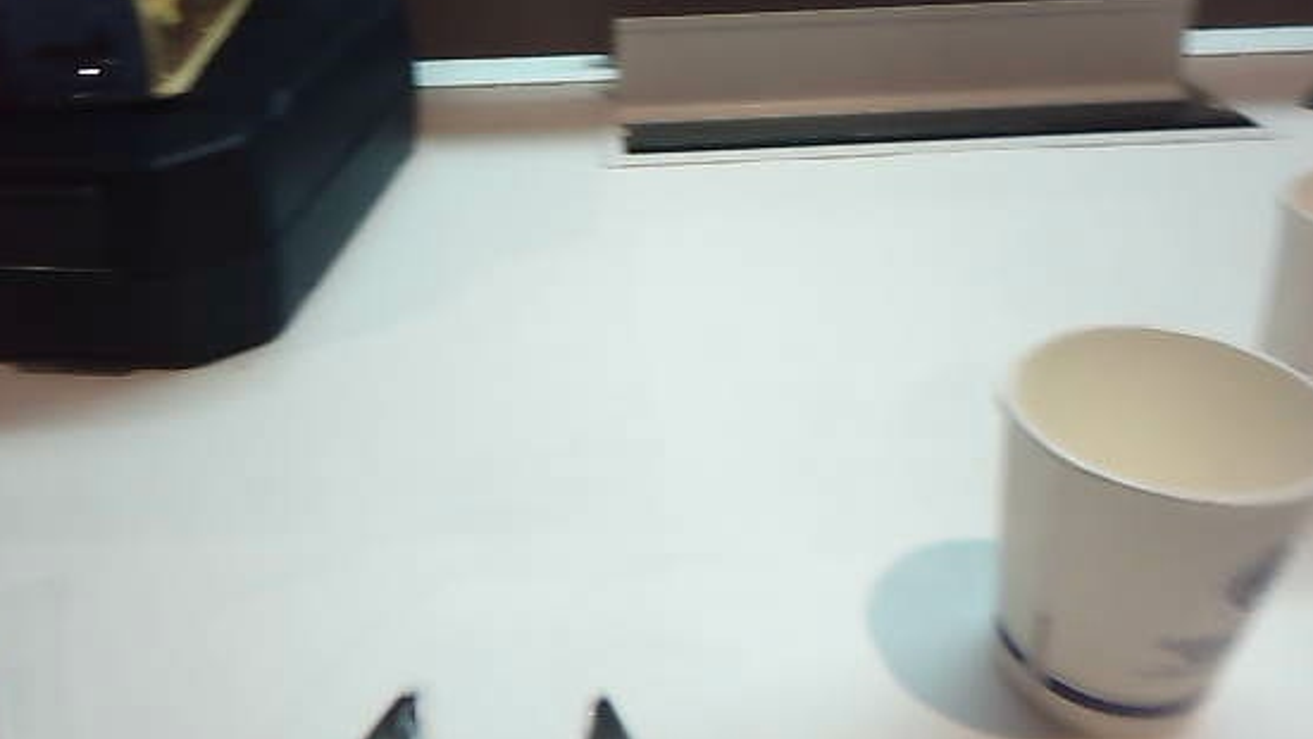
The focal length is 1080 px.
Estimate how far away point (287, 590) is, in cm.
32.4
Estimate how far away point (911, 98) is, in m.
0.70
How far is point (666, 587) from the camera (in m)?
0.32
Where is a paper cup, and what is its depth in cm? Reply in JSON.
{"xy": [1173, 458], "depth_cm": 28.6}
